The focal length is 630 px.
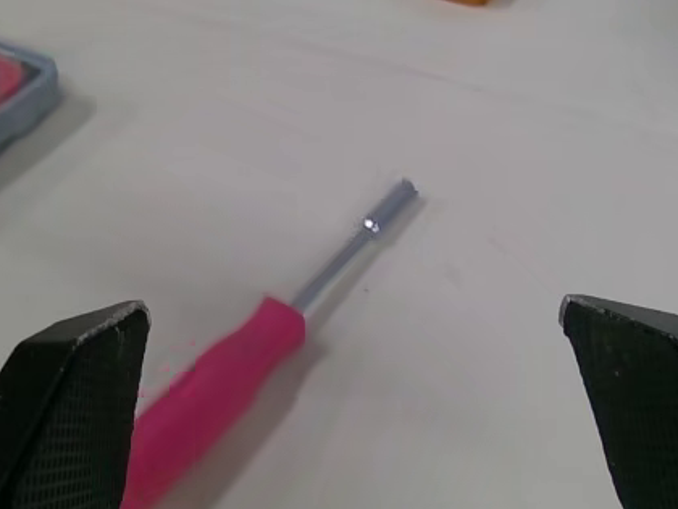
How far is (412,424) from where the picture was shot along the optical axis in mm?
186

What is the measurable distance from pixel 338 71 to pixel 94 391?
0.912 ft

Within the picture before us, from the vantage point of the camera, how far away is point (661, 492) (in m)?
0.08

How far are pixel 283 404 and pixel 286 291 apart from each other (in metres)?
0.05

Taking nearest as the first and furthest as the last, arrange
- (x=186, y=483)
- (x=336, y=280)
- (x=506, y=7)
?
(x=186, y=483) → (x=336, y=280) → (x=506, y=7)

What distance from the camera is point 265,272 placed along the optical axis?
0.750ft

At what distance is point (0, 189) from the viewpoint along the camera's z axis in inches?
9.92

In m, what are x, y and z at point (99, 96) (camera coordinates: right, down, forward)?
(-0.117, -0.077, 0.301)

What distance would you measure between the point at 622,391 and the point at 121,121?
0.26 metres

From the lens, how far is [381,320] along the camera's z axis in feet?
0.71

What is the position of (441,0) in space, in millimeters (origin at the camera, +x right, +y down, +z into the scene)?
(61, -153, 387)

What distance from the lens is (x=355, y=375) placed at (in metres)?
0.20

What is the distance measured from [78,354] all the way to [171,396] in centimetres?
11.0

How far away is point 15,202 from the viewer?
247 mm

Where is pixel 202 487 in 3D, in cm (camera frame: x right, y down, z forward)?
(-3.8, 6.4, 17.1)

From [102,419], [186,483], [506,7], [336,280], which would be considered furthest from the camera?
[506,7]

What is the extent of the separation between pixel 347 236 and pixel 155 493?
118mm

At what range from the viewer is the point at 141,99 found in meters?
0.30

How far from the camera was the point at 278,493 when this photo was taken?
17.1 cm

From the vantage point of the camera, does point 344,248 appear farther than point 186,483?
Yes

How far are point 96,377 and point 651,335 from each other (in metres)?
0.07

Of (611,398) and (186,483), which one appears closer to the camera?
(611,398)

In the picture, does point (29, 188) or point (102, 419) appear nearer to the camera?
point (102, 419)
